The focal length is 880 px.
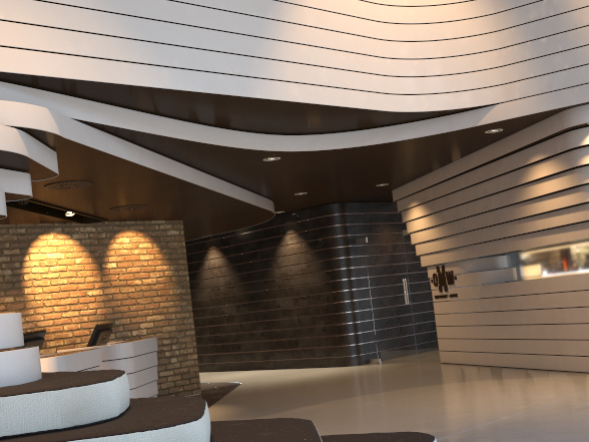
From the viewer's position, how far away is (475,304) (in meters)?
11.8

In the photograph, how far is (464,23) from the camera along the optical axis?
8950 mm

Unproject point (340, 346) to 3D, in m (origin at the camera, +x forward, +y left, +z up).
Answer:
(14.47, -0.75, -2.06)

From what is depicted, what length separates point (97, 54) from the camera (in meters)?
6.48

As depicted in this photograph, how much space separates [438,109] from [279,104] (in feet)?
6.16

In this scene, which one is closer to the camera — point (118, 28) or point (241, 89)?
point (118, 28)

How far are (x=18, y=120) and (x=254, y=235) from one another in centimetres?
1003

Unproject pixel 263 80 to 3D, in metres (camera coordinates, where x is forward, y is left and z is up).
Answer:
(7.56, 0.26, 1.19)

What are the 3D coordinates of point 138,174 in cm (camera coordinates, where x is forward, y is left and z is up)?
(852, 149, 44)

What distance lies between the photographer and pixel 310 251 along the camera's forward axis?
587 inches

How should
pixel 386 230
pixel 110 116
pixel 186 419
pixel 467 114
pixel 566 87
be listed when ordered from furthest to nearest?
pixel 386 230 > pixel 467 114 > pixel 566 87 > pixel 110 116 > pixel 186 419

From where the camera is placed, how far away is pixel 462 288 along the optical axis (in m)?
12.1

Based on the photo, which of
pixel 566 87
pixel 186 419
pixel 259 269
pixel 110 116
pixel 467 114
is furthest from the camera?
pixel 259 269

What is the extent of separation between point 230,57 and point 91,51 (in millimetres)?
1297

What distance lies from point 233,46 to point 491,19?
2945 mm

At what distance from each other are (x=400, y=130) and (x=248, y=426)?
17.9ft

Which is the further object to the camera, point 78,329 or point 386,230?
point 386,230

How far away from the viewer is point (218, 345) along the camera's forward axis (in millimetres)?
16758

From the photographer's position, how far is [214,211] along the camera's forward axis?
12388mm

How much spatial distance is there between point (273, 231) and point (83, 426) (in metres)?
11.9

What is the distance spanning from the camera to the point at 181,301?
502 inches

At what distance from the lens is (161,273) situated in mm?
12581

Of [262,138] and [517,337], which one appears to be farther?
[517,337]
